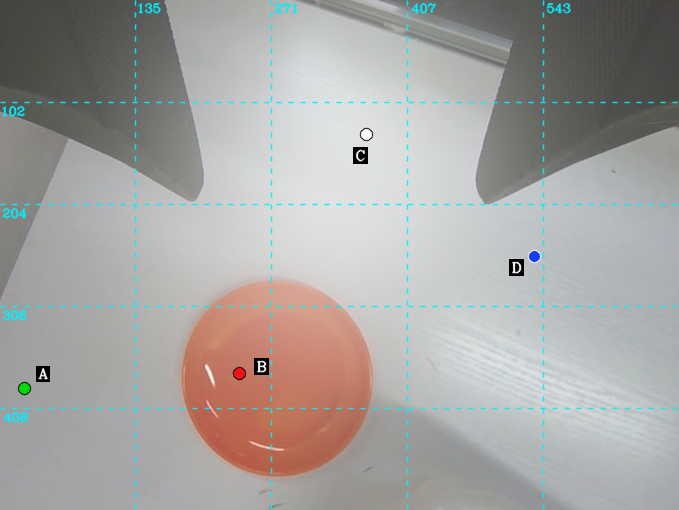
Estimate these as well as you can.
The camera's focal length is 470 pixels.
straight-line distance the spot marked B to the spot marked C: 220 mm
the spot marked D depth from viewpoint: 375 mm
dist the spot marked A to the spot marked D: 438 mm
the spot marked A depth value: 390 mm
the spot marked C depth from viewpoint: 390 mm
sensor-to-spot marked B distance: 375 mm
